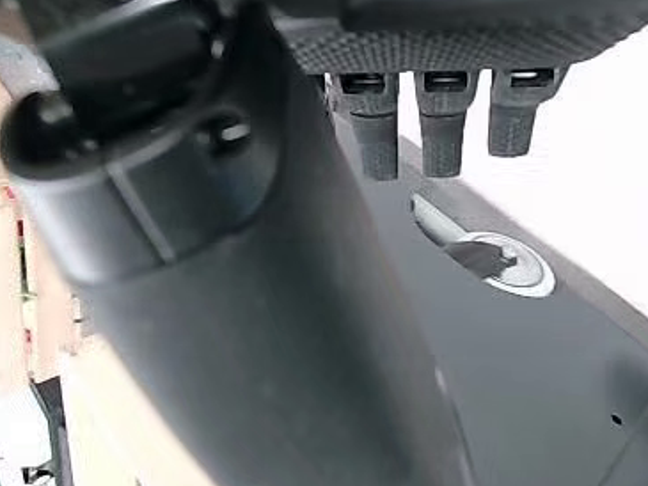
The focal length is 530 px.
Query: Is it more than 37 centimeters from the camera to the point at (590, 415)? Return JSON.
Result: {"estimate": true}
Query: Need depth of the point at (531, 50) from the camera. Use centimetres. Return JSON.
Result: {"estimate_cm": 8.9}
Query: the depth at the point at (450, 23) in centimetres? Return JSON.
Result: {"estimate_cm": 6.0}
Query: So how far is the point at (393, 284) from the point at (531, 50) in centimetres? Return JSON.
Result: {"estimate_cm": 5.0}
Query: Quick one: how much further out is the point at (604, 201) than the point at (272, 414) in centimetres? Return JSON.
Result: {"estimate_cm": 53.6}
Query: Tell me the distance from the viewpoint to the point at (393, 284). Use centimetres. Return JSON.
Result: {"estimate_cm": 7.4}
